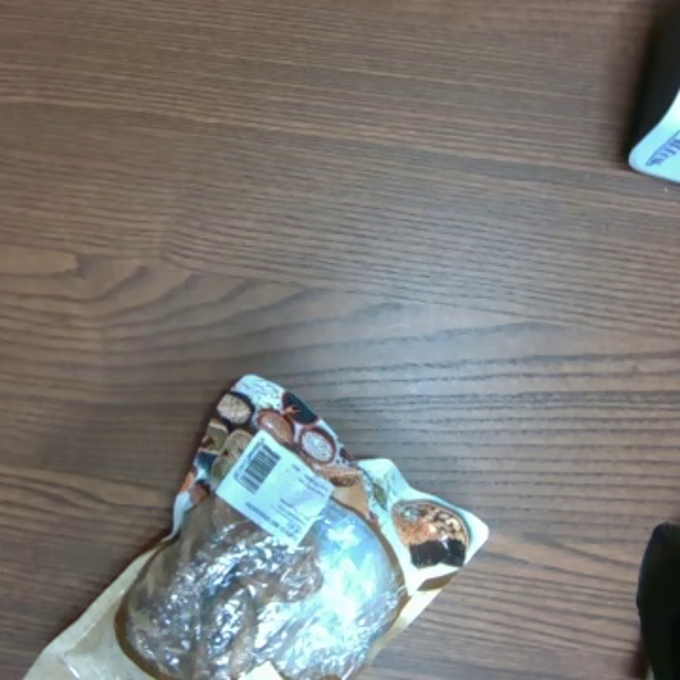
gripper approach distance the packet near (308,556): 0.158 meters
